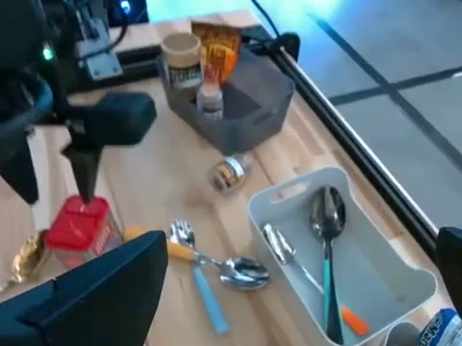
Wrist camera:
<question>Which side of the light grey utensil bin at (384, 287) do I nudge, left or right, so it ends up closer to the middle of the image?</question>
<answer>right</answer>
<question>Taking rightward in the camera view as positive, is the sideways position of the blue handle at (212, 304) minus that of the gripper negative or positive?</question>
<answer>negative</answer>
